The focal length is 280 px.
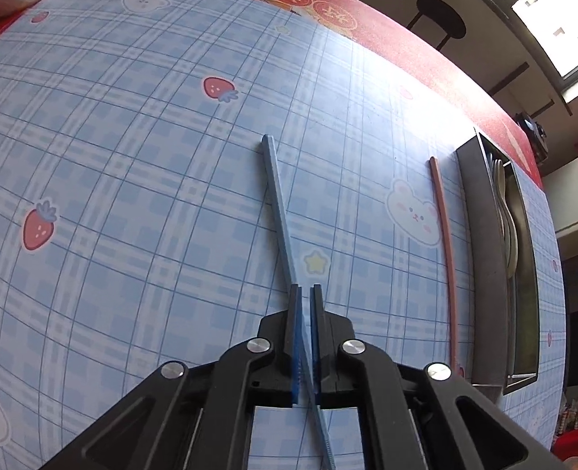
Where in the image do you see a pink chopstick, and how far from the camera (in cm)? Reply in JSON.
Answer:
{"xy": [449, 254], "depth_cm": 21.5}

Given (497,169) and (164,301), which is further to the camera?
(497,169)

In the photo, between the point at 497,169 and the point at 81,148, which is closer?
the point at 81,148

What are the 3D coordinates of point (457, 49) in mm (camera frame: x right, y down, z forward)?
(784, -860, 905)

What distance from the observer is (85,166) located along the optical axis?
0.132m

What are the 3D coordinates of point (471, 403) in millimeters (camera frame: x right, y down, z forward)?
(47, 46, 52)

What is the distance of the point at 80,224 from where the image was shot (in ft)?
0.405

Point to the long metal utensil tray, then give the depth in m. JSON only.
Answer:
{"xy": [477, 259], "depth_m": 0.227}

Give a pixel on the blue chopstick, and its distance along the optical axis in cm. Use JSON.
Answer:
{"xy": [279, 209], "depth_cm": 16.8}

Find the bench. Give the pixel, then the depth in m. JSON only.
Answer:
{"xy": [125, 145], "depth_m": 0.146}

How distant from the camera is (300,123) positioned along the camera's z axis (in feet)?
0.660

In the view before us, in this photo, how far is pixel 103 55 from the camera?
15.5 cm

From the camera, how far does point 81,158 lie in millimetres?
132

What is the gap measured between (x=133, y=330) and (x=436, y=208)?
0.256 meters

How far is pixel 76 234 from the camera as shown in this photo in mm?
121

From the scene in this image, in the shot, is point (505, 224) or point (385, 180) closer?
point (385, 180)

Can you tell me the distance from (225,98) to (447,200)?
22.5cm

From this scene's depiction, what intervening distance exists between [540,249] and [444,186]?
0.290 meters

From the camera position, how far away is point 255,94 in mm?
195

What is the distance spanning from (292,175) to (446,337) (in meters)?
0.179

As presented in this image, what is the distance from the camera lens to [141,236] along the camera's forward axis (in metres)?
0.136
